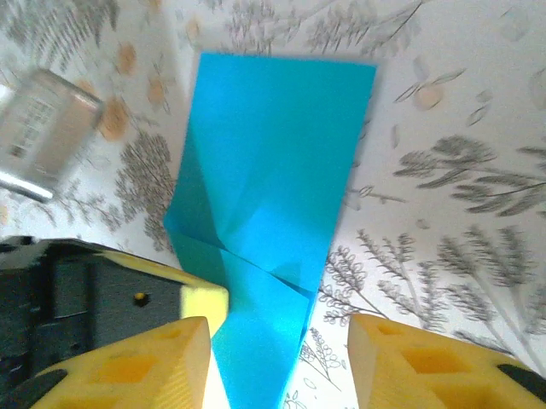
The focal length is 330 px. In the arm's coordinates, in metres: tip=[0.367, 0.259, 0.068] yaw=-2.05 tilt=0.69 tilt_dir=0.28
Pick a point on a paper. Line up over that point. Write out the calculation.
Paper: pixel (275, 123)
Spot straight below the gripper: (344, 291)
Error right in the picture ≈ -0.031 m
Error up in the picture ≈ 0.076 m
Picture right, in the arm's axes = (cos(yaw), sin(yaw)) = (cos(-2.05), sin(-2.05)) = (-0.461, -0.887)
Picture up, in the arm's axes = (-sin(yaw), cos(yaw)) = (0.887, -0.461)
Move = error right · picture right + error up · picture up = -0.031 · (-0.461, -0.887) + 0.076 · (0.887, -0.461) = (0.082, -0.008) m
Goal = tip + move = (0.367, 0.259) + (0.082, -0.008) = (0.449, 0.251) m
Length of the move = √(0.082² + (-0.008)²) = 0.082 m
Lined up to begin with (within 0.02 m)? 0.082 ≥ 0.02, so no
